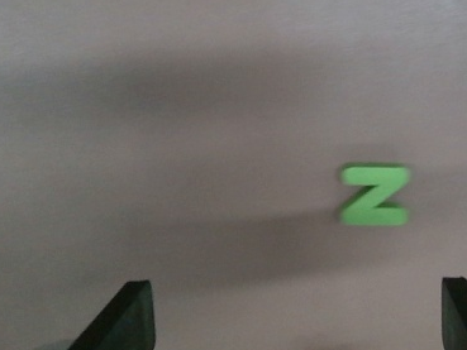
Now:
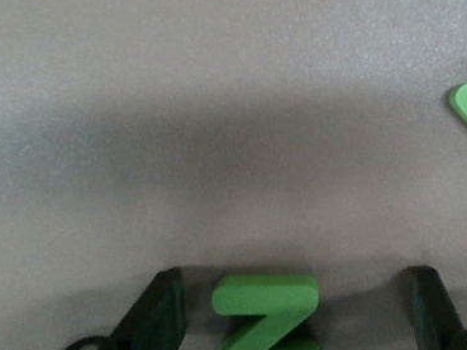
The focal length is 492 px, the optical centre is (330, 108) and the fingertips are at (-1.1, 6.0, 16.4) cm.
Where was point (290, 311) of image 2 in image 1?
[392, 183]
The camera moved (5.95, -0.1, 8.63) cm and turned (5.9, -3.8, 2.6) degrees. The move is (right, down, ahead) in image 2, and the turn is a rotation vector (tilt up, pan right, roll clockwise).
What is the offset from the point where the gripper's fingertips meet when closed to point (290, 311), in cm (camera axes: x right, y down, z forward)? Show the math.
In image 1: (392, 183)
Lens distortion: small
With the camera's turn undone = (392, 183) rotated by (-5.9, 3.8, -2.6) degrees = (432, 233)
Shift in x = 432 − 290 = 142 px
Pixels from centre = 432 − 330 = 102 px
Depth = (focal length × move right − pixels from centre × move ahead) ÷ shift = (492 × 5.95 − 102 × 8.63) ÷ 142 = (2927.4 − 880.26) ÷ 142 = 2047.14 ÷ 142 = 14.4 cm
Right of the camera = (x − centre x) × depth ÷ focal length = (290 − 330) × 14.4 ÷ 492 = -1.2 cm
Down from the camera = (y − centre y) × depth ÷ focal length = (311 − 108) × 14.4 ÷ 492 = 5.9 cm
Offset = (right, down, depth) − fingertips = (-1.2, 5.9, 14.4) − (-1.1, 6.0, 16.4) = (-0.1, -0.1, -2.0) cm
Between the fingers? yes
